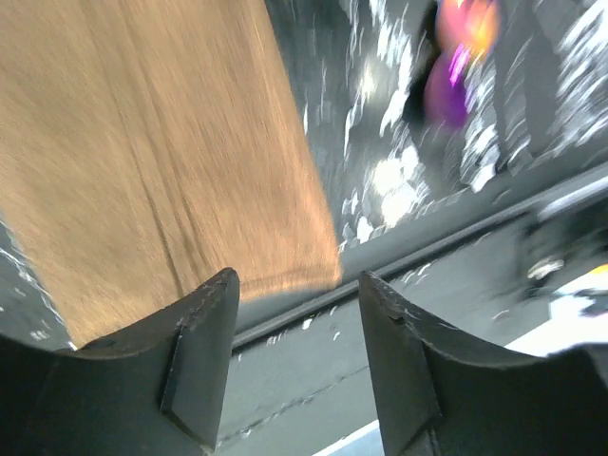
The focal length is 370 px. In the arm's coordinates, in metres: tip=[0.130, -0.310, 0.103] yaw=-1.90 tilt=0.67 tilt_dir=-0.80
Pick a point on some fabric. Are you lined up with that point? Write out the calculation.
Fabric: at (157, 166)
Going straight down, the gripper lands at: (255, 226)
Offset right in the image ≈ -0.052 m
Offset up in the image ≈ 0.038 m
Image right, in the arm's axes = (cos(yaw), sin(yaw)) = (cos(-1.90), sin(-1.90)) = (-0.323, -0.946)
Image up, in the arm's axes = (-sin(yaw), cos(yaw)) = (0.946, -0.323)
Move = offset right × image right + offset up × image up = -0.052 × (-0.323, -0.946) + 0.038 × (0.946, -0.323) = (0.053, 0.037) m
Target = tip + move = (0.130, -0.310) + (0.053, 0.037) = (0.183, -0.273) m
Distance to move = √(0.053² + 0.037²) = 0.065 m
Lined up (within 0.02 m)? 0.065 ≥ 0.02, so no
